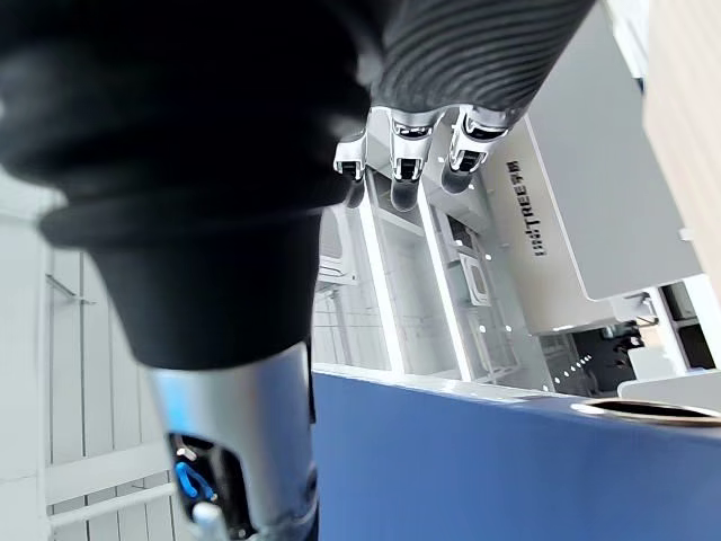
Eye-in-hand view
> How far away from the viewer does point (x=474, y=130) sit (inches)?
6.0
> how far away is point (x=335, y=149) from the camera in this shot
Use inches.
3.1
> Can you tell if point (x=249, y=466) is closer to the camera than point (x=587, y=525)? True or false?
True
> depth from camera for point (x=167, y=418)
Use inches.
3.4
